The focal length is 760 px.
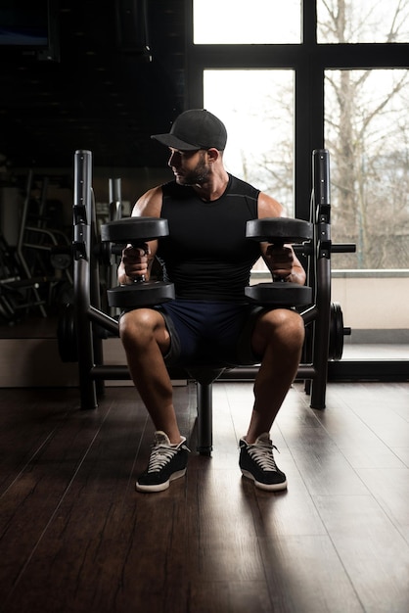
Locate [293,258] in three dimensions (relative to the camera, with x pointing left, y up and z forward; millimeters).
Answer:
(-264, 144, 2266)

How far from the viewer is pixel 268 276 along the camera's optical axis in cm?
424

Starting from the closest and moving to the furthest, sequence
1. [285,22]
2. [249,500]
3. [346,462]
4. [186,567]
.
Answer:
[186,567]
[249,500]
[346,462]
[285,22]

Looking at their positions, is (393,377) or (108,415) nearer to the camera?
(108,415)

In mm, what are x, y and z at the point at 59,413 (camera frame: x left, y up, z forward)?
(620, -457, 3250)

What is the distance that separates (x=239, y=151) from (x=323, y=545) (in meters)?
2.73

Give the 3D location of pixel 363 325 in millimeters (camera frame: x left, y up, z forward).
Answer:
(-858, -103, 4109)

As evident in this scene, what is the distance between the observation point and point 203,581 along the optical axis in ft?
5.12

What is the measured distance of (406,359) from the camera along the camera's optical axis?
4074mm

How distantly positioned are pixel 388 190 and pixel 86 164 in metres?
1.73

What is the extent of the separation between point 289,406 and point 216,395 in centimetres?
45

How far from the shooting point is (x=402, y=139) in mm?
4035

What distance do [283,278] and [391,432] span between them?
98 cm

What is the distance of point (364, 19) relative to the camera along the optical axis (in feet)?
13.1

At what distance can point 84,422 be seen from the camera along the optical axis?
3.08 meters

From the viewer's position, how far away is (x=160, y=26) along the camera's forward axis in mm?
3988

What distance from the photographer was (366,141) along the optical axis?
4.04m

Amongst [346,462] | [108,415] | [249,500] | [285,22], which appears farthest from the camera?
[285,22]

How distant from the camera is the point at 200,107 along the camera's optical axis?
4.02 m

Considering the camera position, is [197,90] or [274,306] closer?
[274,306]

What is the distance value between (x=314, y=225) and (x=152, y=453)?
1451mm

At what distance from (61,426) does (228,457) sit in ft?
2.62
